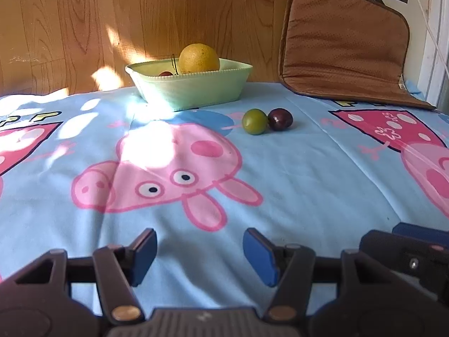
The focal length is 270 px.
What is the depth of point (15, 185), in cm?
21.8
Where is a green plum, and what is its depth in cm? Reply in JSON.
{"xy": [255, 121], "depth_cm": 28.5}
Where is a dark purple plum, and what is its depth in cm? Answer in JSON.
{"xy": [280, 119], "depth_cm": 29.4}
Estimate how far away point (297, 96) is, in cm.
42.5
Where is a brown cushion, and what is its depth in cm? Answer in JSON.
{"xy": [345, 42], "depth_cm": 48.5}
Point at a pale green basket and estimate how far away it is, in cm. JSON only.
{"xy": [194, 90], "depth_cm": 34.7}
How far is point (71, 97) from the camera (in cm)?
44.5
